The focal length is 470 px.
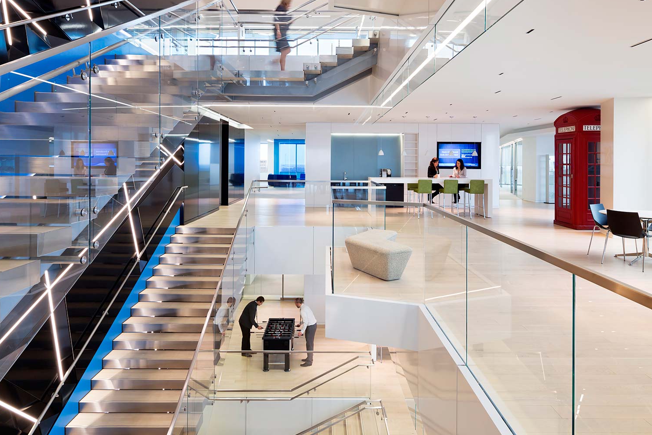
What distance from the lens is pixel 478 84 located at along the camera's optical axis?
793 centimetres

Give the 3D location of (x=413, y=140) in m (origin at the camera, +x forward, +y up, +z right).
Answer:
(15.86, 2.56, 2.88)

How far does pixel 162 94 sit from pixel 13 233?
122 inches

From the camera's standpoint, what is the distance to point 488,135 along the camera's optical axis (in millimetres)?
15575

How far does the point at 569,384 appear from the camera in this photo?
194cm

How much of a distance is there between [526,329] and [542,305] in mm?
209

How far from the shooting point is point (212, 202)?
1136 cm

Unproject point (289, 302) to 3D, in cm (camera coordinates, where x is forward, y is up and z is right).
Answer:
(1479, -272, -120)

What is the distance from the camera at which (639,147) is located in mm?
9848

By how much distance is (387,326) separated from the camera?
500 centimetres

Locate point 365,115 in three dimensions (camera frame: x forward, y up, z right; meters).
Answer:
(13.01, 2.82, 1.08)

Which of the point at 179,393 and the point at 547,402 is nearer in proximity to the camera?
the point at 547,402

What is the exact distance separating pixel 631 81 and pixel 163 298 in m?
8.19

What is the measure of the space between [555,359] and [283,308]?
12.5 metres

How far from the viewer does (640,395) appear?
158 cm

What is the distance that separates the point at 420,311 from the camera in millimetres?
4752

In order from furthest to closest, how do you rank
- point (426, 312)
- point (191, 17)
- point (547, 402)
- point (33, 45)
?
1. point (191, 17)
2. point (33, 45)
3. point (426, 312)
4. point (547, 402)

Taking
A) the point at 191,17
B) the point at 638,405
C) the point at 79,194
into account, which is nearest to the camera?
the point at 638,405

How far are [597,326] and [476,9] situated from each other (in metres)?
3.42

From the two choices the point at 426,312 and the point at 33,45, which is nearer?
the point at 426,312

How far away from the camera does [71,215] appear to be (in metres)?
3.03

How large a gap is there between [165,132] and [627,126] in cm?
914
